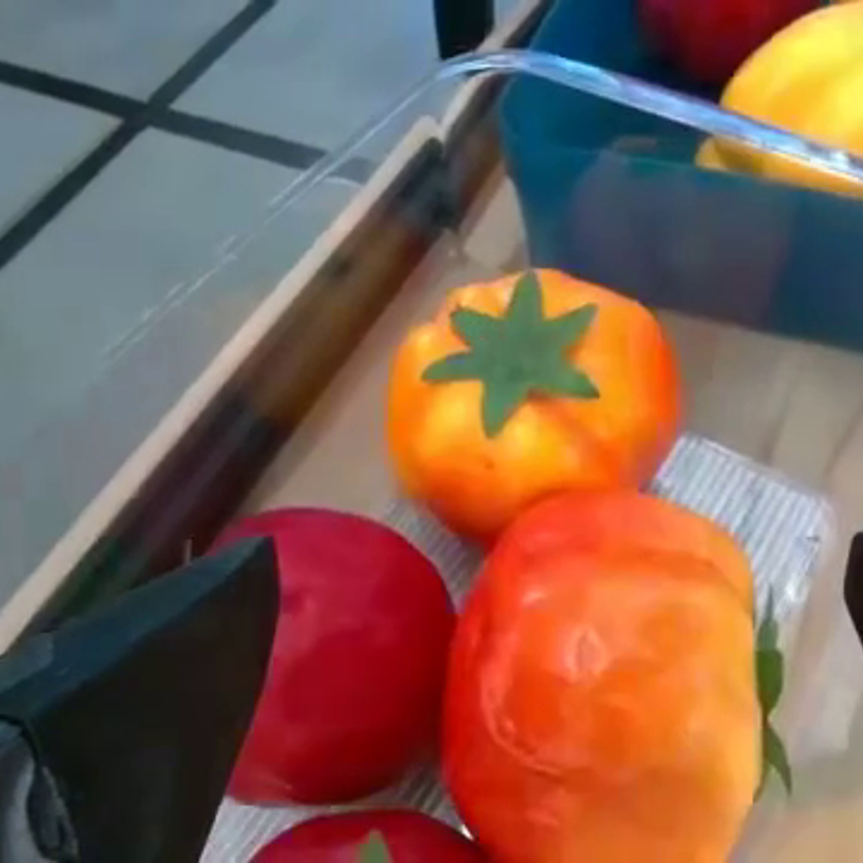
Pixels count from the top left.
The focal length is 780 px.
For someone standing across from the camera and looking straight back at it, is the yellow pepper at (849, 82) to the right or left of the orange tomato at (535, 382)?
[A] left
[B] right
A
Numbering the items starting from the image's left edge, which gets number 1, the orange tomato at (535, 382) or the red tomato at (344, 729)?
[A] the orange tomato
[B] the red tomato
B
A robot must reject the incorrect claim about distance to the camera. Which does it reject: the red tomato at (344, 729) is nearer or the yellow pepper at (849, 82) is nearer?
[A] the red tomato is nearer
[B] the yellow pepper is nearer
B
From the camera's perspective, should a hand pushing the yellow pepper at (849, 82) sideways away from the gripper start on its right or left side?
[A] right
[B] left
B
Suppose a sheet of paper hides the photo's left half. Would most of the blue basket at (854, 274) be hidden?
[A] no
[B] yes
A
